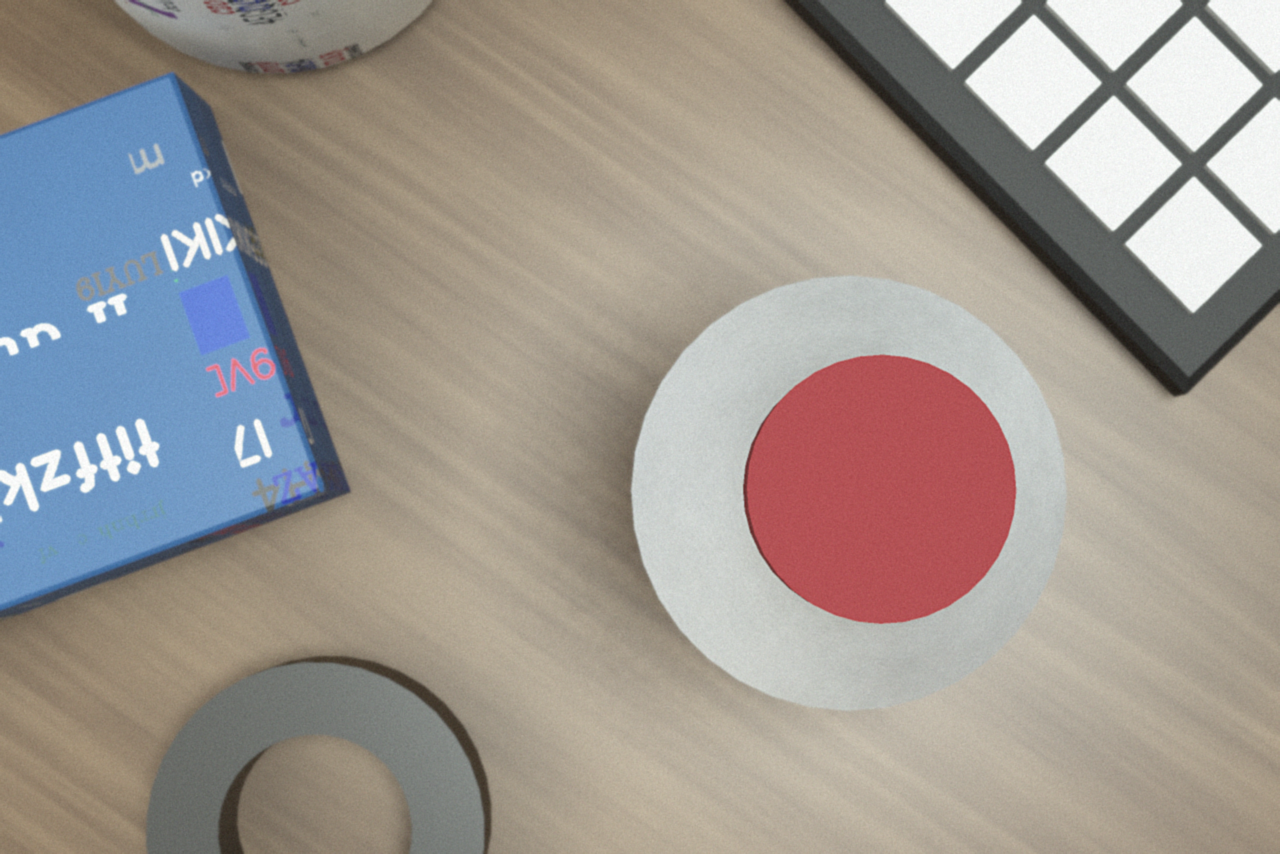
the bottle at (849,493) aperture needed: 5.6 centimeters
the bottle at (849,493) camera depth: 27.5 centimeters
